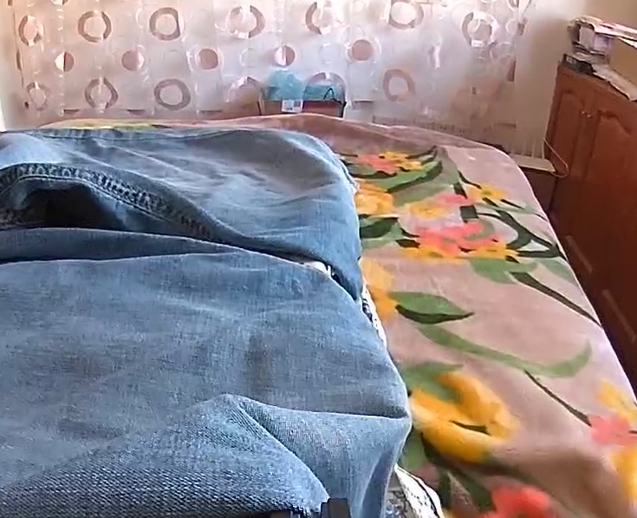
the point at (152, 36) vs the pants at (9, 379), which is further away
the point at (152, 36)

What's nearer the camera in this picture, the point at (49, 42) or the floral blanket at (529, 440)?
the floral blanket at (529, 440)

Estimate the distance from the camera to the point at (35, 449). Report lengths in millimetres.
~152 millimetres

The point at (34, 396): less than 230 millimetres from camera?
yes

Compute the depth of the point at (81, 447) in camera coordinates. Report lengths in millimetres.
~153 millimetres

